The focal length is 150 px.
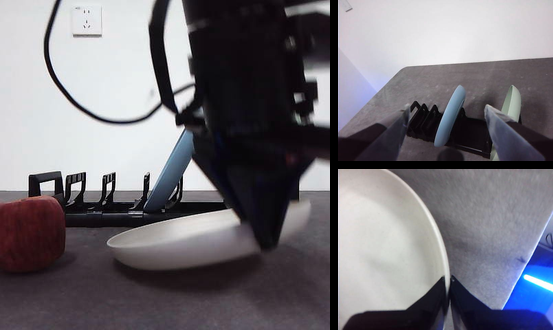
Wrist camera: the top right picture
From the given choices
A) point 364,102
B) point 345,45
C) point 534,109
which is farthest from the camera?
point 364,102

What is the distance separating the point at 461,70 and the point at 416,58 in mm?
362

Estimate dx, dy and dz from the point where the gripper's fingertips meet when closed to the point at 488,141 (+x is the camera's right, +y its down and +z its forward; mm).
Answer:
(103, 133, 257)

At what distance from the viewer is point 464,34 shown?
0.754 metres

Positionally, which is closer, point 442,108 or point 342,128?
point 442,108

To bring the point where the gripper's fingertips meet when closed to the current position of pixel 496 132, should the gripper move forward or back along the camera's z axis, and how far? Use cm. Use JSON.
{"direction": "back", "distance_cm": 2.6}

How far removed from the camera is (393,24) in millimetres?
899

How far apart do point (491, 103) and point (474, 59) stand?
12.83 inches

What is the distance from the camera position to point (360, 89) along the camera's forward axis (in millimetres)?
1430

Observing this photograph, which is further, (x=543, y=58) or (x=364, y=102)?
(x=364, y=102)

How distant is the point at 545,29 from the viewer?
590mm

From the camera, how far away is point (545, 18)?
1.855ft

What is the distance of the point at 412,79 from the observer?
0.937m

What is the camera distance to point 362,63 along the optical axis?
1.324m

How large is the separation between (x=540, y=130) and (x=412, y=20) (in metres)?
0.766

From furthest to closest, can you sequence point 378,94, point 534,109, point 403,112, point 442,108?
point 378,94
point 442,108
point 534,109
point 403,112

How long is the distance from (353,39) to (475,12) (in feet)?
3.146

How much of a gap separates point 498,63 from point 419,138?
502 millimetres

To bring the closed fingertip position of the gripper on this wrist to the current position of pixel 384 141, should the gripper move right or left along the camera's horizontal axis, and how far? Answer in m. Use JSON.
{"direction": "left", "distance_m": 0.036}

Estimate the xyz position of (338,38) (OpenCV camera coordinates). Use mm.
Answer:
(-872, -331, 1207)

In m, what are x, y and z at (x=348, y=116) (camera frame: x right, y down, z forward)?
(-0.885, 0.318, 1.346)

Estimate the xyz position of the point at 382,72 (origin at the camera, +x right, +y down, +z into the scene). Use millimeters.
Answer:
(-557, -67, 1297)

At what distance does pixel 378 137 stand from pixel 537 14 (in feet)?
2.205

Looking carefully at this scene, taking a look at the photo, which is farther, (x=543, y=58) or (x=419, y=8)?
(x=419, y=8)

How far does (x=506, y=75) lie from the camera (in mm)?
662

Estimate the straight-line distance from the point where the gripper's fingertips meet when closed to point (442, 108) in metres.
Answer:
0.522

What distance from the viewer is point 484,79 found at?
693 millimetres
